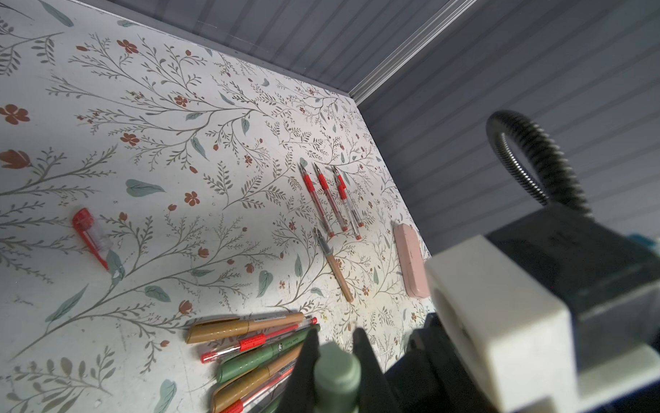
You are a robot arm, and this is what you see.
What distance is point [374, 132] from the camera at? The camera is 33 in from point [374, 132].
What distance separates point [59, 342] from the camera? I'd say 7 in.
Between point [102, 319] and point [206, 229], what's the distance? It comes to 4 in.
